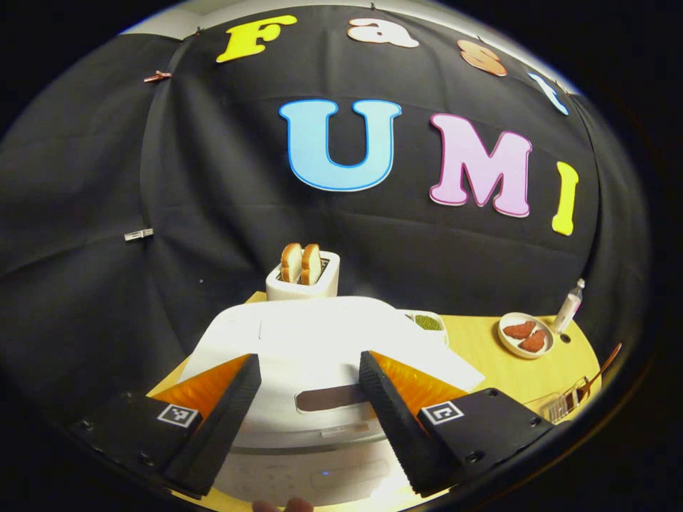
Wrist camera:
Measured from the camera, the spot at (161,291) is 62 centimeters away.
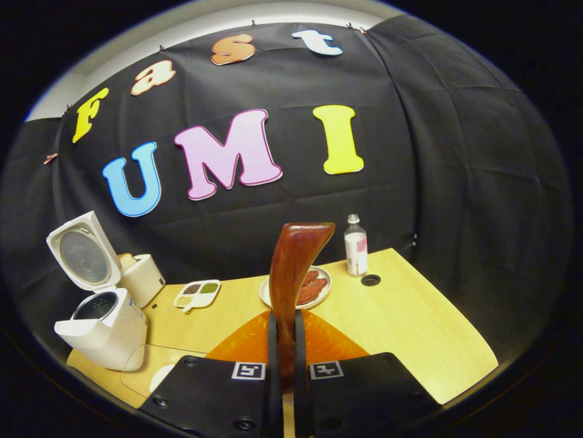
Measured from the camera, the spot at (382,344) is 26 centimeters away.
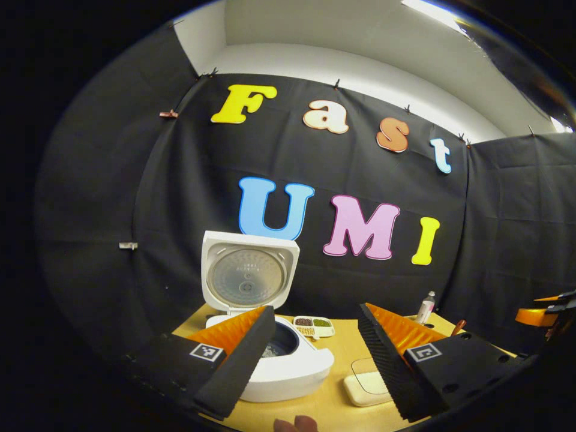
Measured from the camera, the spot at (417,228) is 80 centimeters away.
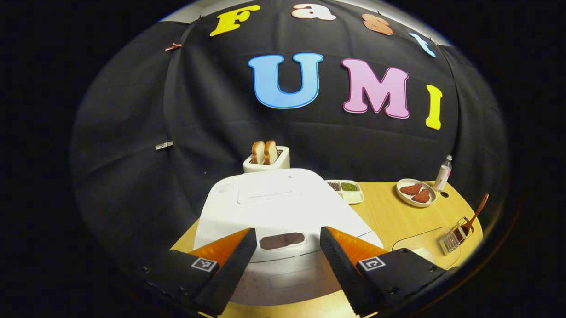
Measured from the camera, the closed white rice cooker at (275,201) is 23 centimeters away.
